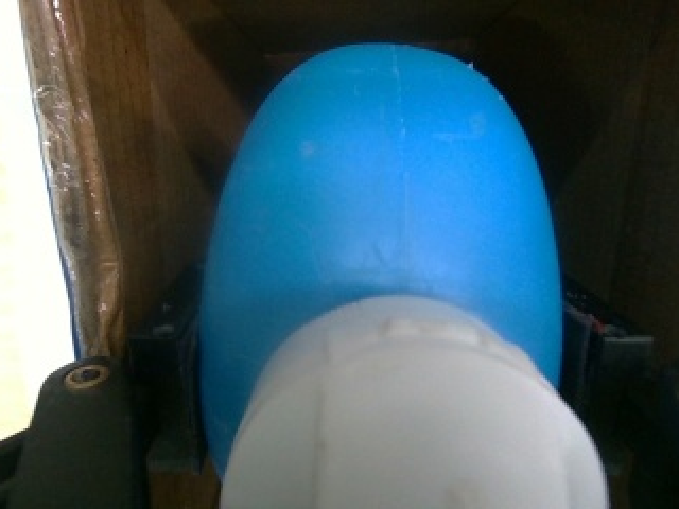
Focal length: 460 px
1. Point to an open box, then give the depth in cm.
(115, 191), 7.1 cm
